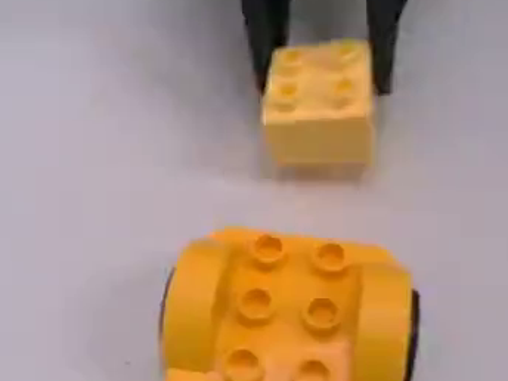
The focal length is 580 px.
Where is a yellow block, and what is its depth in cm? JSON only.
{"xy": [319, 89], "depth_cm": 16.9}
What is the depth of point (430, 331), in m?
0.161
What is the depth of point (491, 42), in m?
0.233
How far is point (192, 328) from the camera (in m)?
0.128
